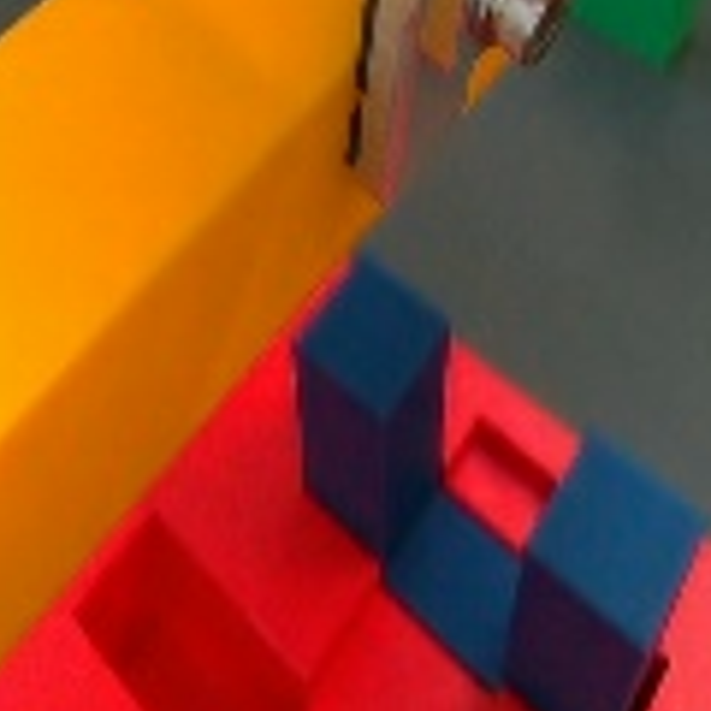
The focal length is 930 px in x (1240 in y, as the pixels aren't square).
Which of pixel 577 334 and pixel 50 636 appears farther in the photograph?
pixel 577 334

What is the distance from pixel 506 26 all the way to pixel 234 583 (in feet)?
0.592

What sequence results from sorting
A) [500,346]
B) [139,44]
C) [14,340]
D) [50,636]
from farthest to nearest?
[500,346]
[50,636]
[139,44]
[14,340]

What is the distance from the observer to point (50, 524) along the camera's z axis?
0.127 m

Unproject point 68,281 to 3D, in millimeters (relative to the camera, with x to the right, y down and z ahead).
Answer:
(-37, -7, 116)

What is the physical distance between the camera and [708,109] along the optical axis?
1.454 feet

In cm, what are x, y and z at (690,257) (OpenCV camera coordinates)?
(13.7, -3.1, 40.3)

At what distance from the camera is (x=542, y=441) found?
29.8 centimetres

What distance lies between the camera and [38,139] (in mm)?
124

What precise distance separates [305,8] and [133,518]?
0.174 metres

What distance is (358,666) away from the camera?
10.88 inches

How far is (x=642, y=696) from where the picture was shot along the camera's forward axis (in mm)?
282

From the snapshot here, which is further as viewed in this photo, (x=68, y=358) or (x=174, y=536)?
(x=174, y=536)

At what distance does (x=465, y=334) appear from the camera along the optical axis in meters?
0.385

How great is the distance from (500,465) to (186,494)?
0.100m

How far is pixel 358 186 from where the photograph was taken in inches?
6.20

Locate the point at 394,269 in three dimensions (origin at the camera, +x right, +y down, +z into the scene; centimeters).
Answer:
(1.5, -2.8, 40.1)

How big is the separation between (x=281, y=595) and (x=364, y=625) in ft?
0.084

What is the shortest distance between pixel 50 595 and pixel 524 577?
12.4 cm

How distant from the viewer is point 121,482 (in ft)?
0.453

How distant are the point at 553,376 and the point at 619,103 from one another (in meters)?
0.126

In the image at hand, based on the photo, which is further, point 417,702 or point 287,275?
point 417,702

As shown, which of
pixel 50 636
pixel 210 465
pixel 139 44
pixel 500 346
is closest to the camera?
pixel 139 44
